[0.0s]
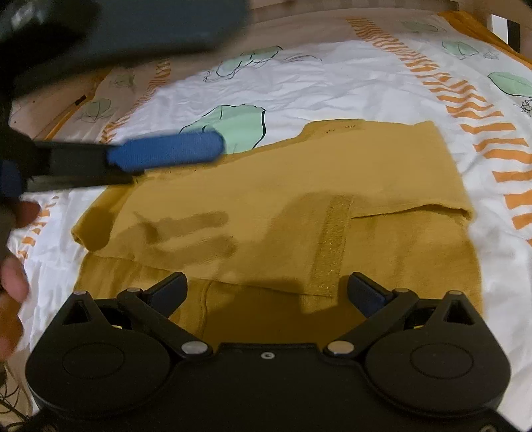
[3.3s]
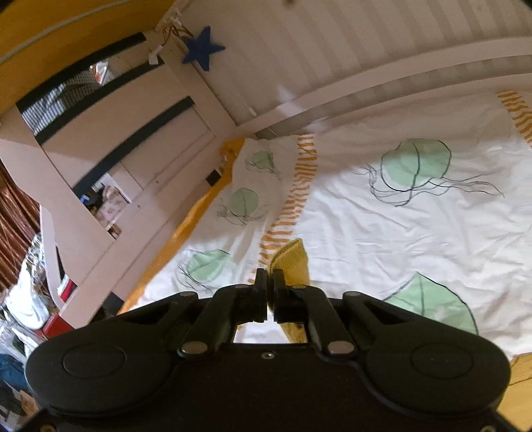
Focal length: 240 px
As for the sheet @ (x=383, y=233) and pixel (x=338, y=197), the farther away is pixel (x=338, y=197).
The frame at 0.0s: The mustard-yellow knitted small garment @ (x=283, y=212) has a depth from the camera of 8 inches.
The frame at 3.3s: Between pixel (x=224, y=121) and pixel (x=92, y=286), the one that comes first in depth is pixel (x=92, y=286).
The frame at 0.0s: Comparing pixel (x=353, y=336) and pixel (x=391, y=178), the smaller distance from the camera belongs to pixel (x=353, y=336).
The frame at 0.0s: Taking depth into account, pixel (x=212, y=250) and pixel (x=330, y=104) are 10 inches apart.
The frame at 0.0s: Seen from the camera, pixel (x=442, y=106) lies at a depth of 10 inches.
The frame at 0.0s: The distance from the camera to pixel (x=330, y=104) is 12 inches.
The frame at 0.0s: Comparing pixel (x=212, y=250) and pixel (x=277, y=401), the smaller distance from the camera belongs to pixel (x=277, y=401).
